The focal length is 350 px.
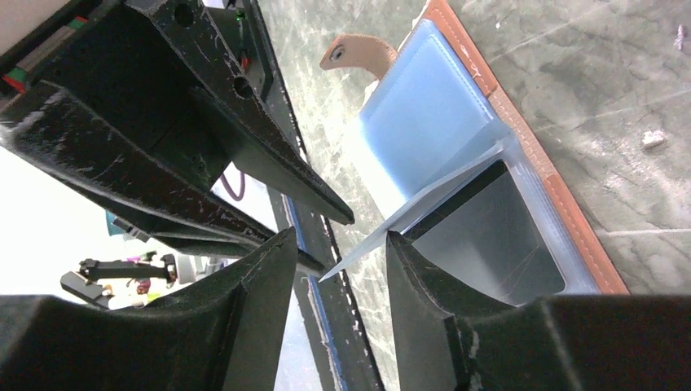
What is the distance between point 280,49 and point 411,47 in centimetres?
23.2

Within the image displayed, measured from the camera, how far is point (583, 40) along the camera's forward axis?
0.122 meters

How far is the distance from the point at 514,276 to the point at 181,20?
16.9cm

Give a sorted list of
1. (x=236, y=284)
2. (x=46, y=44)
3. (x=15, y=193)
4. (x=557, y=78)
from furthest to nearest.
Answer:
(x=15, y=193) → (x=557, y=78) → (x=46, y=44) → (x=236, y=284)

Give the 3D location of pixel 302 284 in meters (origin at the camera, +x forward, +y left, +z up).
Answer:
(0.369, 0.051, -0.095)

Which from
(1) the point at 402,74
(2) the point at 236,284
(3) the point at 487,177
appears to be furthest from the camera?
(1) the point at 402,74

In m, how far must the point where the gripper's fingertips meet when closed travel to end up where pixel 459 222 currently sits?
0.065

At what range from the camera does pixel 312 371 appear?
37.9 centimetres

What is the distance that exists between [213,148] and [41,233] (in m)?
2.975

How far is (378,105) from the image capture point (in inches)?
8.00

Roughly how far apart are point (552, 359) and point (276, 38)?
0.399 m

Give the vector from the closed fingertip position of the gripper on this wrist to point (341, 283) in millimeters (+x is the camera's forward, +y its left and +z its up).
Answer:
(152, 3, -57)

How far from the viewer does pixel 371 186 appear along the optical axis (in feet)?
0.791

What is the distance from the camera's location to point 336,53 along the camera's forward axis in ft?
0.614

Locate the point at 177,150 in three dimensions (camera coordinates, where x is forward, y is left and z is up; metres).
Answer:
(0.157, 0.078, 0.019)

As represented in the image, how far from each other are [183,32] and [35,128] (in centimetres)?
5.6

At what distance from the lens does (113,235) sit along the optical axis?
8.181 ft

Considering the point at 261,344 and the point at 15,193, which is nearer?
the point at 261,344

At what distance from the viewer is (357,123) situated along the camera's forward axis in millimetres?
223

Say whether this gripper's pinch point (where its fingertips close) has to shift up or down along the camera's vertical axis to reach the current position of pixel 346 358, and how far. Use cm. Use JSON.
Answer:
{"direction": "down", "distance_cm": 12.6}

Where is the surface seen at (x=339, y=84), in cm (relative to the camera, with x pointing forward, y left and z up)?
(27.0, 1.0, 8.4)

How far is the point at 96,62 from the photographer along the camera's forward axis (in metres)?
0.117

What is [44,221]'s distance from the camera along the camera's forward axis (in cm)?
238.0

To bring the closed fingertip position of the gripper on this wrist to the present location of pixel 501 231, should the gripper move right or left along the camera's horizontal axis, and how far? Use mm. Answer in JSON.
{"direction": "right", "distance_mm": 72}

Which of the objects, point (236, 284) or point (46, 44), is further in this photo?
point (46, 44)

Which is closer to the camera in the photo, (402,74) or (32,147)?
(32,147)

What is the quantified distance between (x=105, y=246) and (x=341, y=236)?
2781 mm
